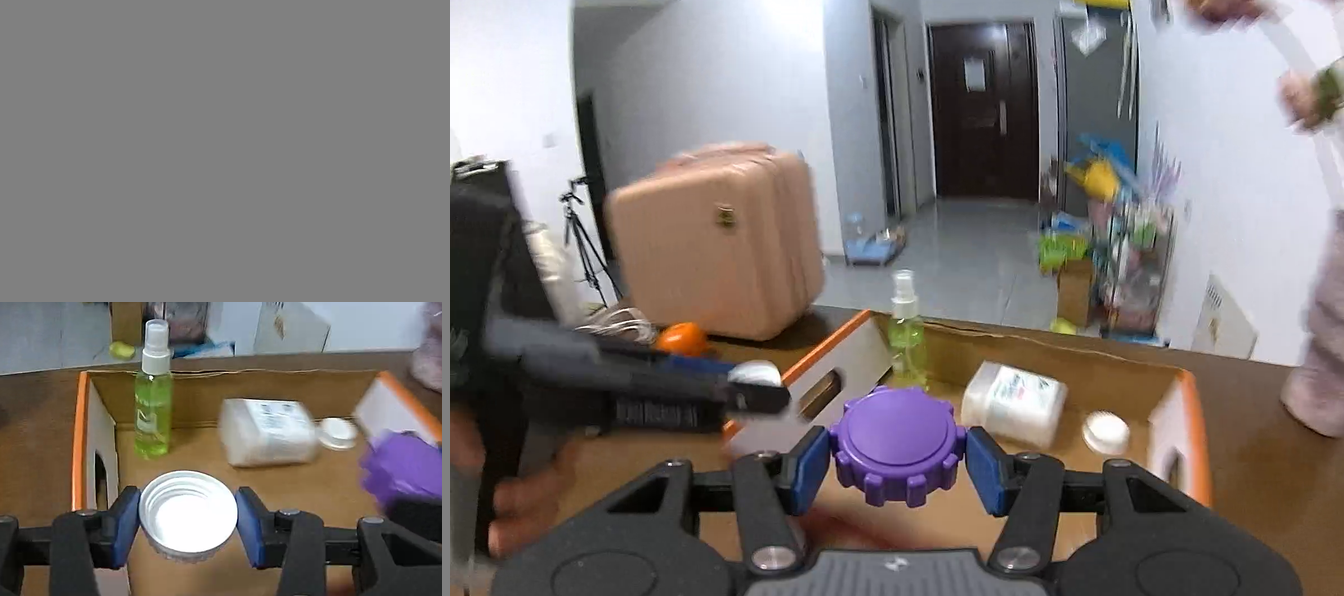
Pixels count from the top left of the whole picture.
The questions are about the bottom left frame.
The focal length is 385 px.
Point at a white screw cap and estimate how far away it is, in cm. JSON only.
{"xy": [188, 517], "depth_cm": 13.0}
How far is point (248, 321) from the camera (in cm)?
165.3
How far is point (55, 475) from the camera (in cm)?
32.4
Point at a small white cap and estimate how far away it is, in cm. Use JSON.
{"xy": [338, 432], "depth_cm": 38.5}
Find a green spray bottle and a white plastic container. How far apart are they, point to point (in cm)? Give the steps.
Green spray bottle: pixel (153, 414), depth: about 32.2 cm
White plastic container: pixel (269, 439), depth: about 33.3 cm
Gap in the image plane: about 10.3 cm
Depth gap = 33.3 - 32.2 = 1.1 cm
Distance = sqrt(gap in the image plane^2 + depth gap^2) = sqrt(10.3^2 + 1.1^2) = 10.4 cm
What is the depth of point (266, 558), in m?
0.096
